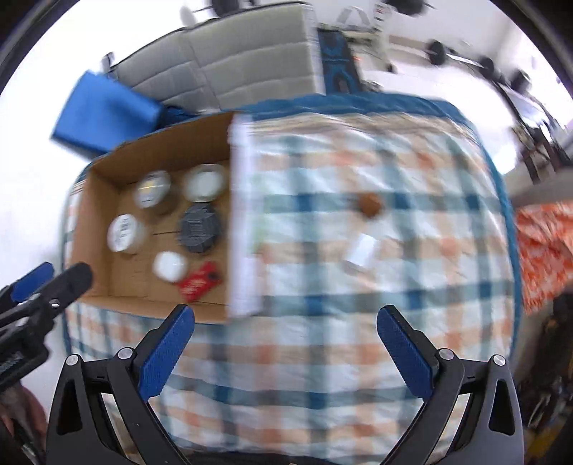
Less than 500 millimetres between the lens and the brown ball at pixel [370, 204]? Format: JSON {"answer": true}
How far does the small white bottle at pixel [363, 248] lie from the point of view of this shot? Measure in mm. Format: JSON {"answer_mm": 276}
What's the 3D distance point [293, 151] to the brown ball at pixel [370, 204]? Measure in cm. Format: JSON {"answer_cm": 15}
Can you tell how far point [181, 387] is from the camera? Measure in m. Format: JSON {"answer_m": 0.29}
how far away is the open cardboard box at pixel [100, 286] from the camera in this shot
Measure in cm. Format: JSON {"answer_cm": 31}
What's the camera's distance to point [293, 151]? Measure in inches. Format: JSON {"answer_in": 13}
